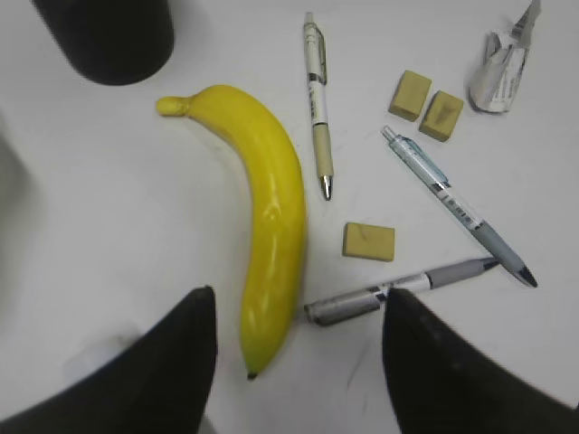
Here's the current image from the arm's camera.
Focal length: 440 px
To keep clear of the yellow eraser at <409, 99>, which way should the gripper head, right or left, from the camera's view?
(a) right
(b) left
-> b
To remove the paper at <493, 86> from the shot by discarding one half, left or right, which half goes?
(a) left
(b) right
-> b
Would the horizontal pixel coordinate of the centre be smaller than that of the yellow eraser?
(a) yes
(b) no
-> a
